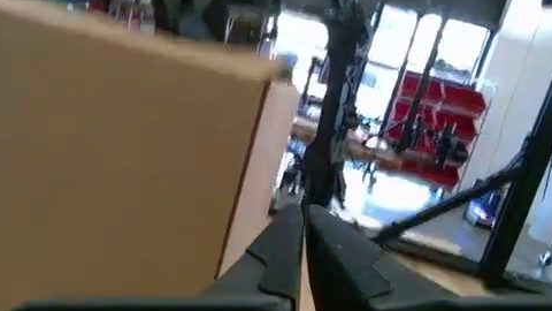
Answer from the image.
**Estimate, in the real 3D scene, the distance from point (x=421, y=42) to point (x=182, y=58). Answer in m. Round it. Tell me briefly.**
It's about 3.49 m.

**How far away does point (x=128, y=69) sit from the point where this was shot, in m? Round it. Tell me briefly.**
0.23 m, roughly.

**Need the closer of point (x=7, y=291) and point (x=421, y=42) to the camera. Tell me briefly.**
Point (x=7, y=291) sits closer.

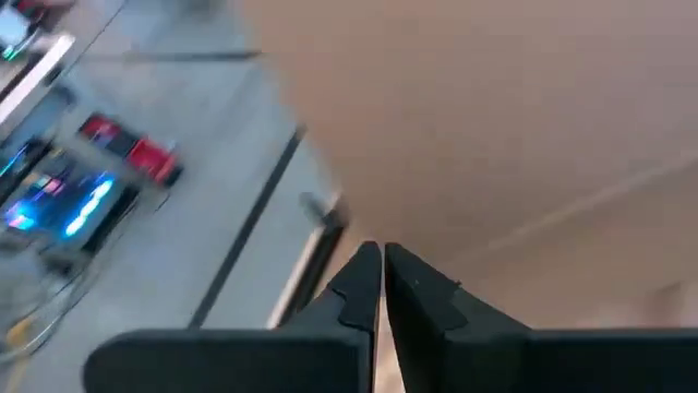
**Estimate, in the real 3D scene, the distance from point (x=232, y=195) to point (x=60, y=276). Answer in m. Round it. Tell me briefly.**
It's about 1.22 m.

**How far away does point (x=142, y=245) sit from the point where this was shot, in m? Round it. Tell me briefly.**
2.01 m, roughly.

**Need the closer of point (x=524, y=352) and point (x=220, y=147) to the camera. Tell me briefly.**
Point (x=524, y=352) sits closer.

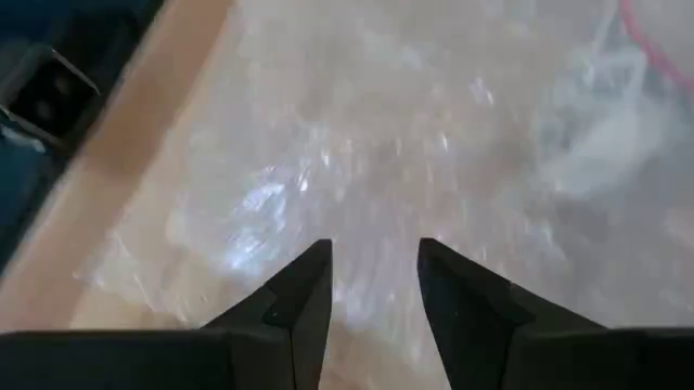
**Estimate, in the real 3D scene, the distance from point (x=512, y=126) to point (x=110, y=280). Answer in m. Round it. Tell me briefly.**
It's about 0.25 m.

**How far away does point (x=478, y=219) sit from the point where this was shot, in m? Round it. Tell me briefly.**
0.19 m, roughly.

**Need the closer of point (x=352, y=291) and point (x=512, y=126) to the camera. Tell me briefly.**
Point (x=352, y=291) sits closer.

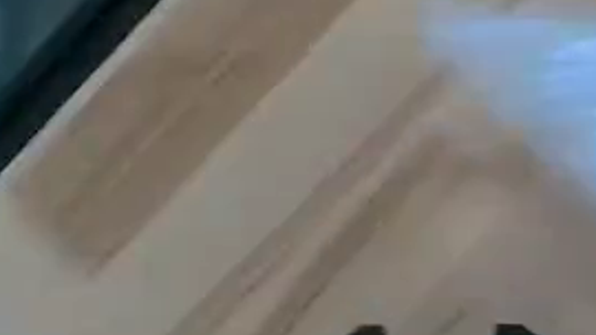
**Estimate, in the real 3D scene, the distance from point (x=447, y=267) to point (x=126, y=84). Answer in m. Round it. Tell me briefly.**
It's about 0.12 m.

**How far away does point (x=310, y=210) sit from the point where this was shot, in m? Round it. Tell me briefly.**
0.23 m, roughly.

